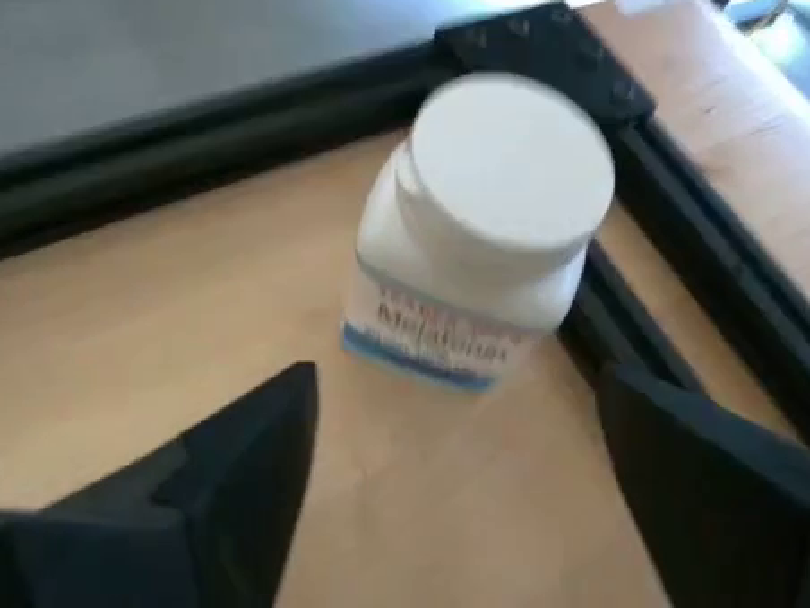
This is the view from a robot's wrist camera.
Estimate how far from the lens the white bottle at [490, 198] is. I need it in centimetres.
Approx. 10.2 centimetres.
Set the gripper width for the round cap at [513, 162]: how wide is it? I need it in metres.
Approx. 0.038 metres.
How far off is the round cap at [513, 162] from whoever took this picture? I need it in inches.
Approx. 4.2 inches.
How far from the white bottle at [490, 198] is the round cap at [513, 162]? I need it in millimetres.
Approx. 10 millimetres.
